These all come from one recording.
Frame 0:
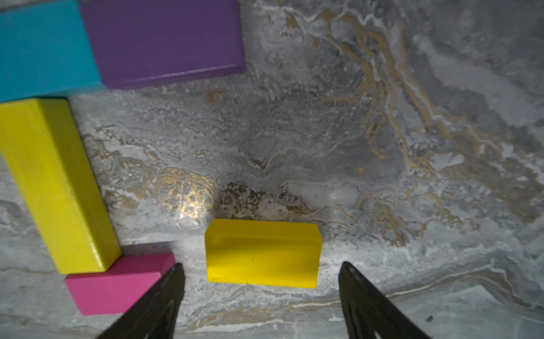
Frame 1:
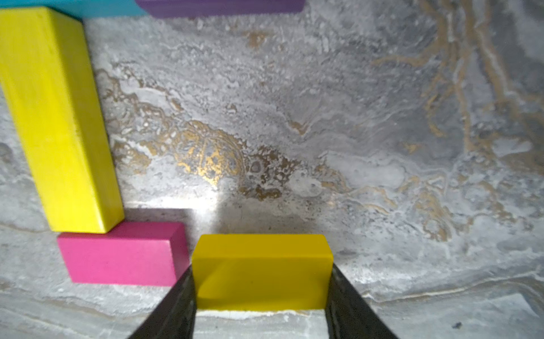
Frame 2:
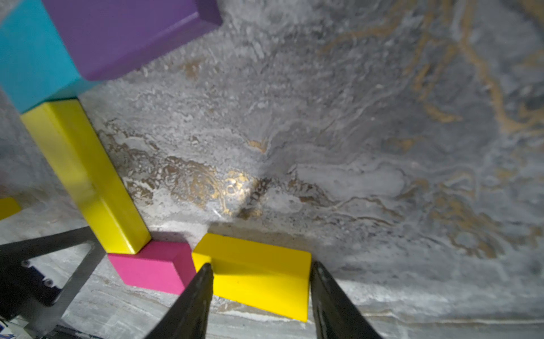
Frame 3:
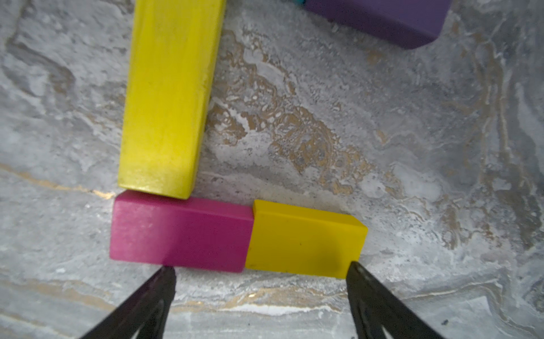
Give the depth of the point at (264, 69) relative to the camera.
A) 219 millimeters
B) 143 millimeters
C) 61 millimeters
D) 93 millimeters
D
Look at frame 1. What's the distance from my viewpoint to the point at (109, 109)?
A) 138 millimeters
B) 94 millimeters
B
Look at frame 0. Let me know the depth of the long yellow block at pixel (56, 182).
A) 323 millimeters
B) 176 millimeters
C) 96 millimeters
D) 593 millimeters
C
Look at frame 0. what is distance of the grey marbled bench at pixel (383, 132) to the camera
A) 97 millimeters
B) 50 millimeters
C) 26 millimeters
A
